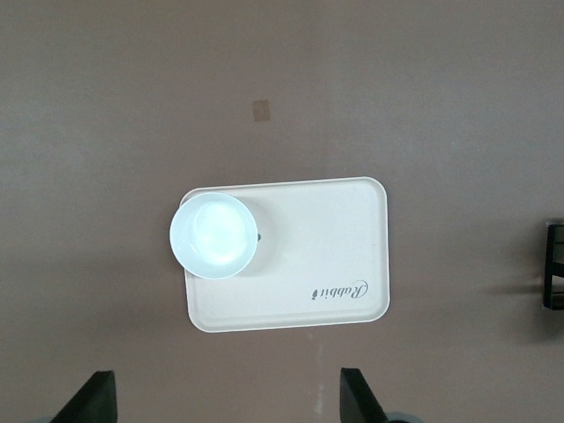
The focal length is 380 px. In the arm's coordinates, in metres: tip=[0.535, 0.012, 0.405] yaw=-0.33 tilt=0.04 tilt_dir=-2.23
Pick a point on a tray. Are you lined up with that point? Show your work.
Tray: at (329, 259)
Going straight down, the gripper lands at: (250, 244)
Gap right in the picture ≈ 0.117 m
Gap up in the picture ≈ -0.034 m
Picture right, in the arm's axes = (cos(yaw), sin(yaw)) = (cos(-0.33), sin(-0.33)) = (0.946, -0.324)
Picture up, in the arm's axes = (-sin(yaw), cos(yaw)) = (0.324, 0.946)
Move = gap right · picture right + gap up · picture up = 0.117 · (0.946, -0.324) + (-0.034) · (0.324, 0.946) = (0.100, -0.070) m
Target = tip + move = (0.535, 0.012) + (0.100, -0.070) = (0.635, -0.058) m
Distance to move = √(0.100² + (-0.070)²) = 0.122 m
Lined up (within 0.02 m)? 0.122 ≥ 0.02, so no
